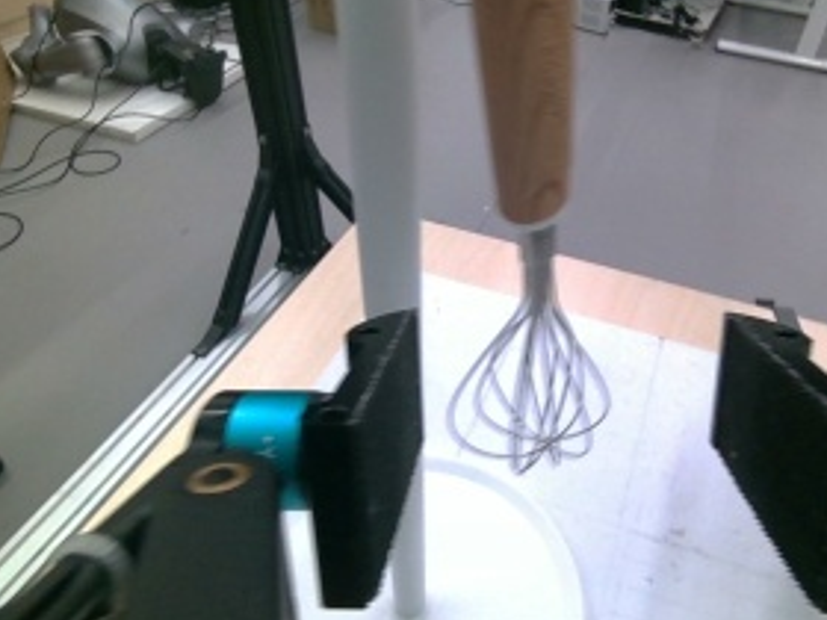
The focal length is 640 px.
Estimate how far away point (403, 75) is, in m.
0.163
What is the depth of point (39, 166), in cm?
178.7
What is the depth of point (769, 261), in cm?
174.2
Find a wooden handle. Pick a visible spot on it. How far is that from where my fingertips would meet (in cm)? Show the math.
Where the fingertips would meet: at (562, 373), depth ~ 11.4 cm
Wooden handle: at (533, 175), depth ~ 17.2 cm
Forward = object depth - fingertip depth = 17.2 - 11.4 = 5.8 cm
Right of the fingertips ~ -0.3 cm
Down from the fingertips ~ -4.9 cm
Total distance = sqrt(forward**2 + right**2 + down**2) = sqrt(5.8**2 + (-0.3)**2 + (-4.9)**2) = 7.6 cm
